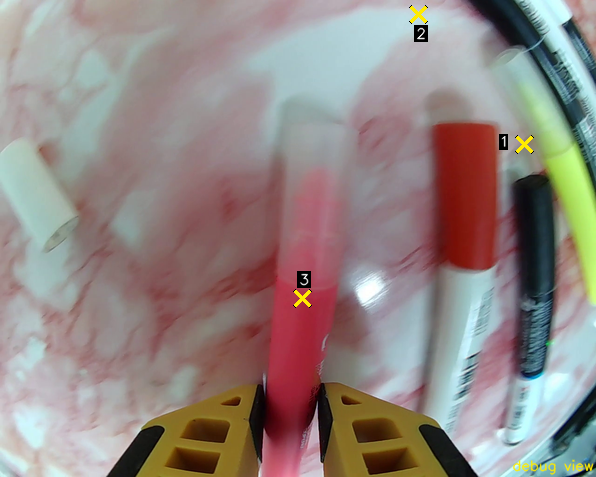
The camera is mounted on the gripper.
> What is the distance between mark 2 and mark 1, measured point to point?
5.4 centimetres
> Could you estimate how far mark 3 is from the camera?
6.9 centimetres
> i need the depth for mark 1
7.7 centimetres
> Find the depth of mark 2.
6.5 centimetres
